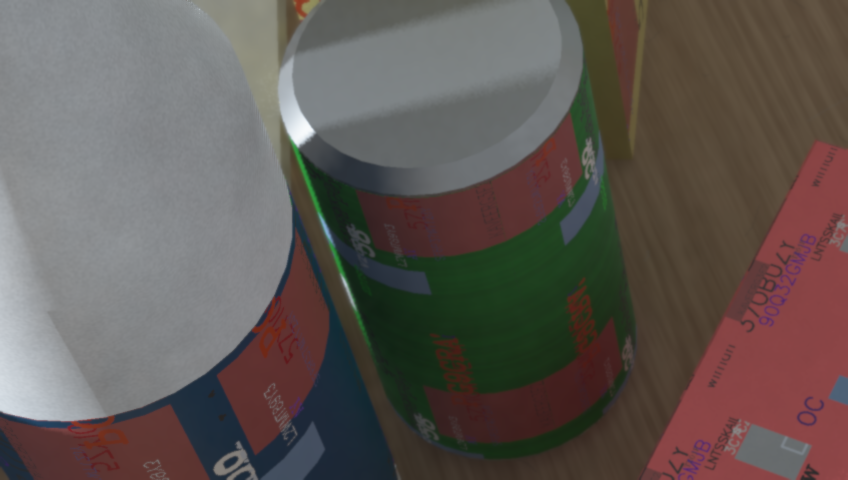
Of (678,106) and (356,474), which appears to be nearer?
(356,474)

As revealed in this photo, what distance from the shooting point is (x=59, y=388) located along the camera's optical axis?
417 mm

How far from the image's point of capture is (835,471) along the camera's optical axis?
475 mm

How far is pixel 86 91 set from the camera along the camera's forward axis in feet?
1.255

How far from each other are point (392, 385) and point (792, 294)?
0.112m

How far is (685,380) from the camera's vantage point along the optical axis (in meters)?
0.583

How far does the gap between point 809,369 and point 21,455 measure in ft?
0.536

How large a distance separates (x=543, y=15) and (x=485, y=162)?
0.038 meters

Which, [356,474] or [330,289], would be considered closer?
[356,474]

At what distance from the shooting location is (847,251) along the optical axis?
1.654 feet

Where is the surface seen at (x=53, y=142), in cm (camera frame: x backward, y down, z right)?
(-38.2, -1.6, -6.0)

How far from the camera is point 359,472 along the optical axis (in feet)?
1.630

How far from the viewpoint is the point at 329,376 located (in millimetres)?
470

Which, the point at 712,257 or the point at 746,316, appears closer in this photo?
the point at 746,316

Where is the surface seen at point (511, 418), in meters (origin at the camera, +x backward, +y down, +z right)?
(-0.557, 0.042, 0.021)

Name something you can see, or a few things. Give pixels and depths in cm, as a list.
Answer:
- can (467, 213): 48.8 cm

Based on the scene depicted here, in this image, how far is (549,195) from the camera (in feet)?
1.631

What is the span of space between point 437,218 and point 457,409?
81 mm
